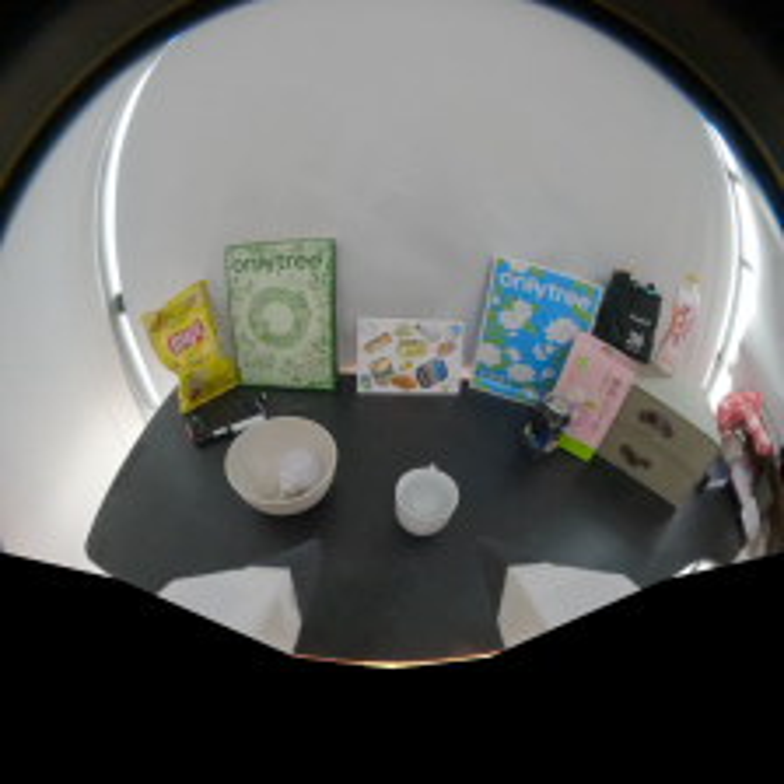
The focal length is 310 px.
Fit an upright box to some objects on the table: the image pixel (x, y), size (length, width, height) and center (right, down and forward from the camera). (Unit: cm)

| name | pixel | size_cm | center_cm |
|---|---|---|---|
| white cup | [425, 498] | [8.0, 7.4, 7.0] | [4.1, 14.6, 35.8] |
| white bowl | [250, 463] | [15.8, 14.2, 6.7] | [-14.2, 11.3, 38.9] |

